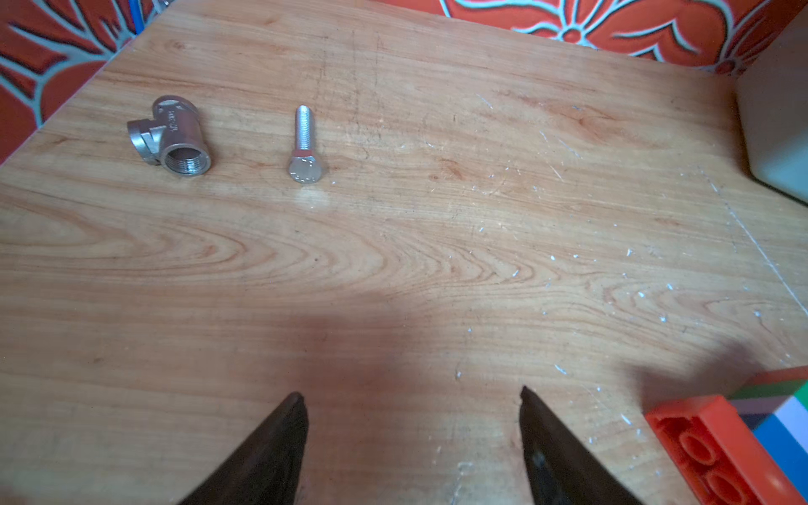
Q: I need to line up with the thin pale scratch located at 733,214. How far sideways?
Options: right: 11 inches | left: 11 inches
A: right: 11 inches
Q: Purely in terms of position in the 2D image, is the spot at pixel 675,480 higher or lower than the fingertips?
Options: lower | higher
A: lower
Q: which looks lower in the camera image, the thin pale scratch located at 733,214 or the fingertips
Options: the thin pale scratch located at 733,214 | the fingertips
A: the fingertips
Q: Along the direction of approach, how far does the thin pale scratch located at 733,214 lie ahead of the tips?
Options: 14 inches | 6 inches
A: 6 inches
